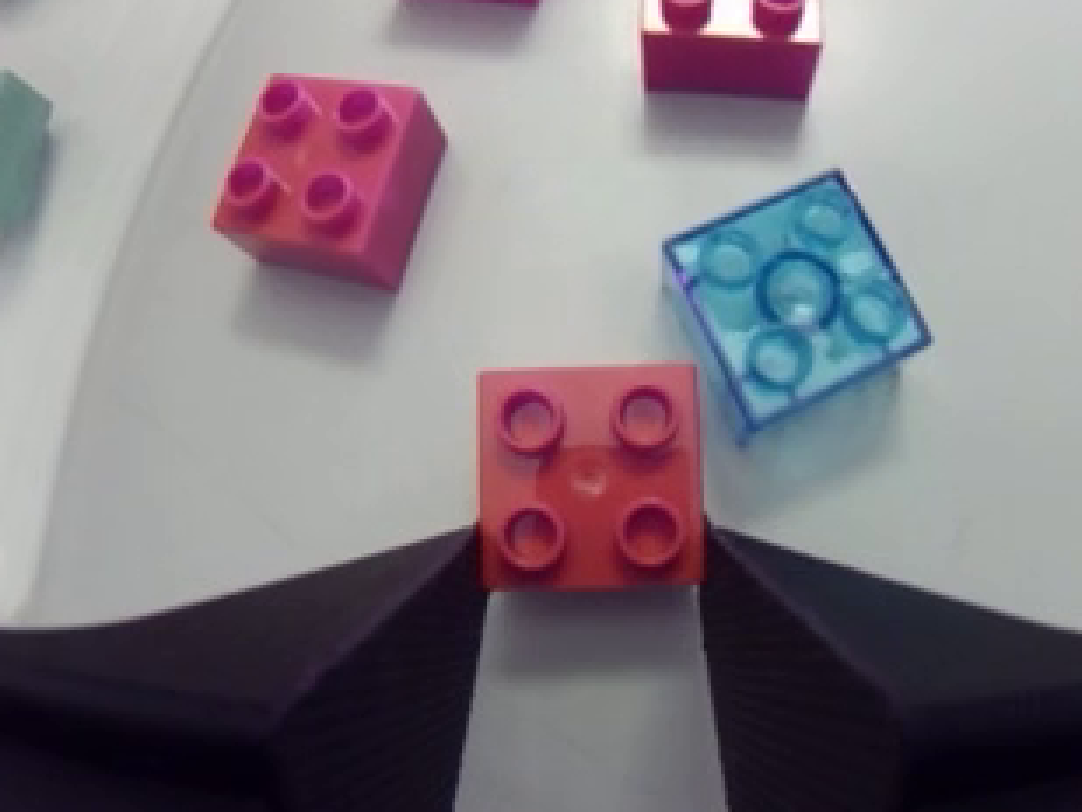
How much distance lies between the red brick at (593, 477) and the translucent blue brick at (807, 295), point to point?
Close to 4.1 cm.
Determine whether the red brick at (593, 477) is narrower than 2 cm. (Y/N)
N
